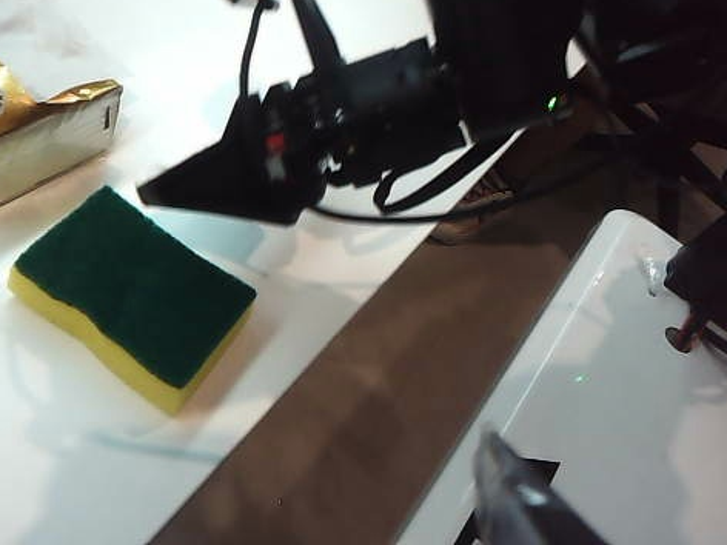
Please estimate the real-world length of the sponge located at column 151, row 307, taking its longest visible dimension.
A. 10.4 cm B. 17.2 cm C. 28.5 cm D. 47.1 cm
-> A
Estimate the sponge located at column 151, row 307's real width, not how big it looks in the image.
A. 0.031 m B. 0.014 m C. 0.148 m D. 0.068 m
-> D
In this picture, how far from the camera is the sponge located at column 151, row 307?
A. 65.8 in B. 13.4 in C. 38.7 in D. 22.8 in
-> B
